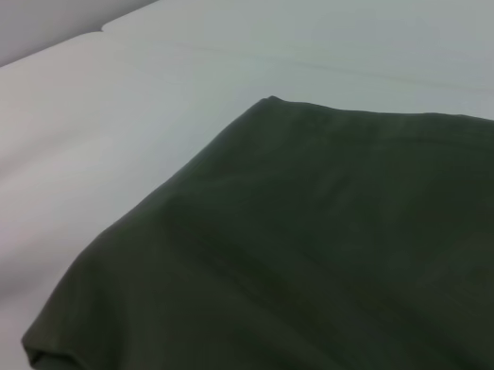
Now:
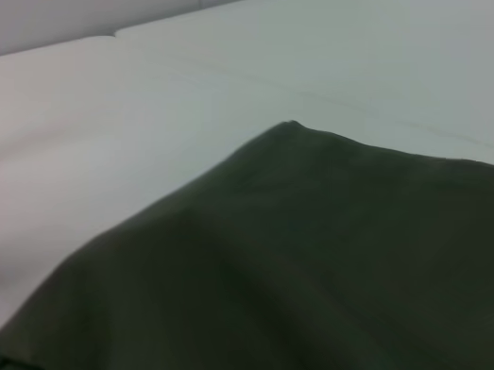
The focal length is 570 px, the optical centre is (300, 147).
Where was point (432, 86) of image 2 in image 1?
[406, 37]
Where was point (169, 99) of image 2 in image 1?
[158, 88]
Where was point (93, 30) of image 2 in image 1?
[80, 28]
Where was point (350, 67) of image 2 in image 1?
[328, 29]
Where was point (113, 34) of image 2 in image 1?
[101, 29]
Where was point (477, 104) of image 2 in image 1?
[449, 50]
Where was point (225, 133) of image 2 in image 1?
[211, 115]
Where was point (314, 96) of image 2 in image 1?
[293, 65]
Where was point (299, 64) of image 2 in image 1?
[279, 33]
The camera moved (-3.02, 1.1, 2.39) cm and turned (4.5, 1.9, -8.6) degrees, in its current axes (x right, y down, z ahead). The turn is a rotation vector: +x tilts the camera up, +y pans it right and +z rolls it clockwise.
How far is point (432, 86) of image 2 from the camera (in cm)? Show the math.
In image 1: (406, 37)
Lens distortion: small
Corrected for the turn = (406, 37) rotated by (-4.5, -1.9, 8.6) degrees = (397, 98)
Parallax in x = 397 - 432 = -35 px
Pixels from centre = 397 - 300 = 97 px
Depth = (focal length * move right - pixels from centre * move ahead) / parallax = (570 * (-3.02) - 97 * 2.39) / (-35) = (-1721.4 - 231.83) / (-35) = -1953.23 / (-35) = 55.8 cm
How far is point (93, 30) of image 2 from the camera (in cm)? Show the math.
In image 1: (80, 28)
Lens distortion: small
Corrected for the turn = (80, 28) rotated by (-4.5, -1.9, 8.6) degrees = (79, 40)
Parallax in x = 79 - 93 = -14 px
Pixels from centre = 79 - 300 = -221 px
Depth = (focal length * move right - pixels from centre * move ahead) / parallax = (570 * (-3.02) - (-221) * 2.39) / (-14) = (-1721.4 - (-528.19)) / (-14) = -1193.21 / (-14) = 85.2 cm
